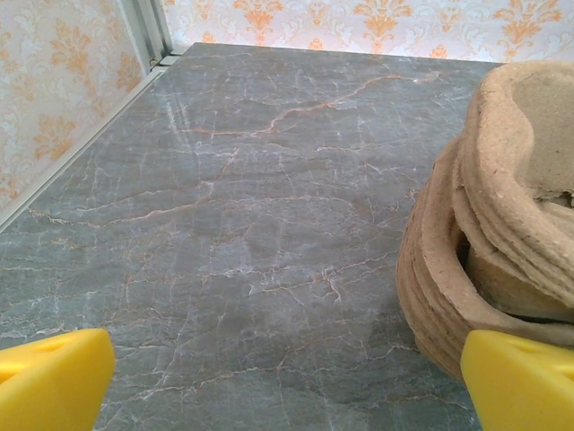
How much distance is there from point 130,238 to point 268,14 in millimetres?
325

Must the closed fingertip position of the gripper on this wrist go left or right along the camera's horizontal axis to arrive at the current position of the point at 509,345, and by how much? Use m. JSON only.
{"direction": "right", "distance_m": 0.050}

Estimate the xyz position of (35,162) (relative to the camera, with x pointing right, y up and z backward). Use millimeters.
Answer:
(-244, 53, -345)

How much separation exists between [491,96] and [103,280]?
211 millimetres

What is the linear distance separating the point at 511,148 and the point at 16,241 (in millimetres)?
278

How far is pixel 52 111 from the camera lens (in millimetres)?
355

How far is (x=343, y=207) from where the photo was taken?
23.7cm

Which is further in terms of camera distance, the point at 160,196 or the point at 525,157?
the point at 160,196

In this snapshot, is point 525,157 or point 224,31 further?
point 224,31

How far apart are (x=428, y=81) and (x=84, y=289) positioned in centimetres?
34.3

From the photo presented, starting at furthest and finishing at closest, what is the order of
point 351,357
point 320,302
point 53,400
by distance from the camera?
point 320,302
point 351,357
point 53,400

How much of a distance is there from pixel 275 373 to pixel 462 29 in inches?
15.50

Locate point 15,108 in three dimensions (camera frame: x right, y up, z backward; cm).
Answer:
(-24.4, 9.9, -31.9)

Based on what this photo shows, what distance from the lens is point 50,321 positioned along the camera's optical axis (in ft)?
0.629

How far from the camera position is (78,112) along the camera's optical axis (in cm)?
38.5

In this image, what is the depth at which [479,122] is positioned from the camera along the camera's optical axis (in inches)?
3.60

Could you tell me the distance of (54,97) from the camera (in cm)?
35.4

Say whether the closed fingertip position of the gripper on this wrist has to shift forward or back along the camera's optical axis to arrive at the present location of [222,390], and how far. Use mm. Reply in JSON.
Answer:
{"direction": "forward", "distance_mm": 70}

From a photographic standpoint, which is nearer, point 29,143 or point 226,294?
point 226,294

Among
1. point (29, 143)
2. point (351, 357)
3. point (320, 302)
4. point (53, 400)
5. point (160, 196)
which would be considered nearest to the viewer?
point (53, 400)

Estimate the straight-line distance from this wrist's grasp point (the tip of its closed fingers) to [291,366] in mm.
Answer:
85

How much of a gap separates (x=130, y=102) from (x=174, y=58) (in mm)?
134

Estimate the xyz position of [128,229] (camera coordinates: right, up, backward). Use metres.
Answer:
(-0.103, -0.009, -0.234)

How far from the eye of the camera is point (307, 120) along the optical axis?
308 millimetres

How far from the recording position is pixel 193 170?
0.891 ft

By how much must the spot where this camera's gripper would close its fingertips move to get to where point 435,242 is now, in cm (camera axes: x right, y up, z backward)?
(4.0, 2.8, -0.2)

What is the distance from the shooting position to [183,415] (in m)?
0.158
